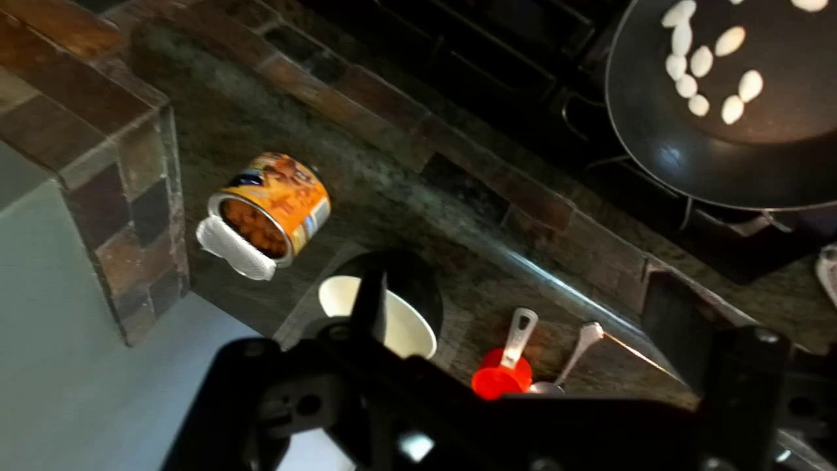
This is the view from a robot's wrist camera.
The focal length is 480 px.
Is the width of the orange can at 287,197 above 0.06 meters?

yes

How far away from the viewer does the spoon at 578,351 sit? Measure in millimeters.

~432 millimeters

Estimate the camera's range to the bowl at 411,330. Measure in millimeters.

~427 millimeters

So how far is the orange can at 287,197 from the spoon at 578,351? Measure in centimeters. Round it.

~29 centimeters

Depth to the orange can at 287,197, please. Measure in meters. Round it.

~0.40 meters

